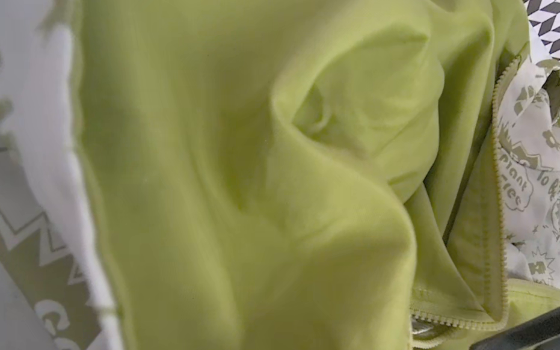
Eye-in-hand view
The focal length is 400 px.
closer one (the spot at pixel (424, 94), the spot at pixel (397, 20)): the spot at pixel (397, 20)
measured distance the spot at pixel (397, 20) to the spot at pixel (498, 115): 5.3 in
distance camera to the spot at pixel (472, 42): 8.6 in
